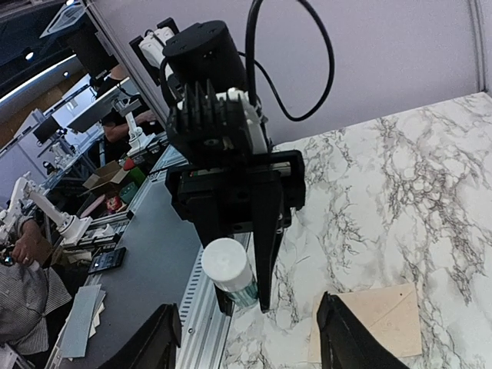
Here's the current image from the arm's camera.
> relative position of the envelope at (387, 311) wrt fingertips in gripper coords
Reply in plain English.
21.0 centimeters right, 21.2 centimeters down and 13.4 centimeters forward in the hand's frame.
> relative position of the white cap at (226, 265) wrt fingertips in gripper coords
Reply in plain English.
0.7 centimeters left, 0.8 centimeters up and 2.2 centimeters forward in the hand's frame.
